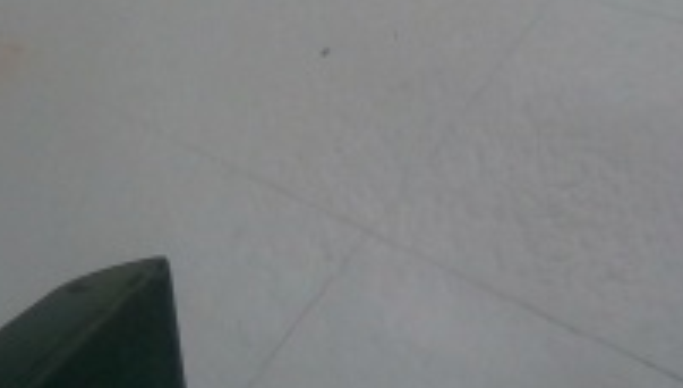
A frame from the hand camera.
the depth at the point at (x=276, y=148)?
~21 cm
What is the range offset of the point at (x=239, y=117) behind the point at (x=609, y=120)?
~4 cm
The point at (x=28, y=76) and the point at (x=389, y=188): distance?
~14 cm
